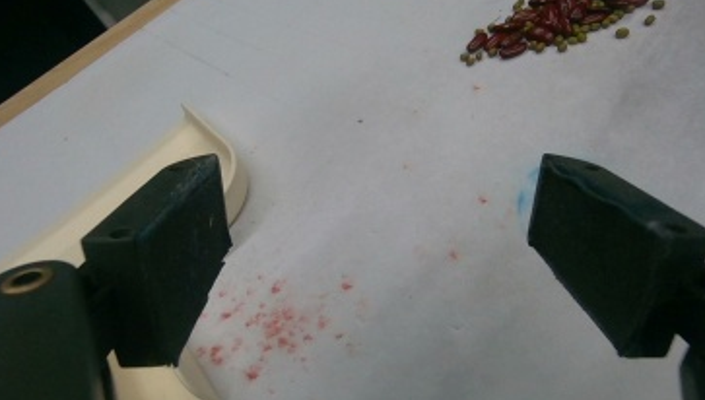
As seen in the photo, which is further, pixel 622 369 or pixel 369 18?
pixel 369 18

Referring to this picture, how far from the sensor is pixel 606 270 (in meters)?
0.081

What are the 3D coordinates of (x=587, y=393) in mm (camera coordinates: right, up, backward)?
(74, -61, -130)

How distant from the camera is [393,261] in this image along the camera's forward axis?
17.5 cm

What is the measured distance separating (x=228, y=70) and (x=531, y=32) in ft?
0.651

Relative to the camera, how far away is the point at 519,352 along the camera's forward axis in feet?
0.466

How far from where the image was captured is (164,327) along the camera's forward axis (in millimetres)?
76

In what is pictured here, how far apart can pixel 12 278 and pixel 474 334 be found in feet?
0.437

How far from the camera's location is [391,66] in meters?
0.250

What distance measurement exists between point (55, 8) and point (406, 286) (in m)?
1.679

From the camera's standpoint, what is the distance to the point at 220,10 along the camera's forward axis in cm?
35.9

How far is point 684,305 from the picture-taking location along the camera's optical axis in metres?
0.071

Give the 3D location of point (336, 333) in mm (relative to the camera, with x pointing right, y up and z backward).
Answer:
(-6, -52, -164)

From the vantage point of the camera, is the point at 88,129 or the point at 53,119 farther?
the point at 53,119

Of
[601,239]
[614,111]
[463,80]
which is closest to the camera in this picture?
[601,239]

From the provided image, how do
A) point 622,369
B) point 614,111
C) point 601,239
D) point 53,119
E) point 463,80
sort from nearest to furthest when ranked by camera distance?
point 601,239, point 622,369, point 614,111, point 463,80, point 53,119

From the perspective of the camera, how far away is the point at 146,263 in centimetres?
7.2

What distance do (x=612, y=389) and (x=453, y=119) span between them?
134mm

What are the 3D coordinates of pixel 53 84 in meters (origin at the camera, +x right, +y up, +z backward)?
(-0.284, 0.110, -0.399)

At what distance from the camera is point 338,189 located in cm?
20.6

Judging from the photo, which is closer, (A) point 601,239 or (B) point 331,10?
(A) point 601,239

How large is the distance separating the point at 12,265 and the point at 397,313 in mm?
224
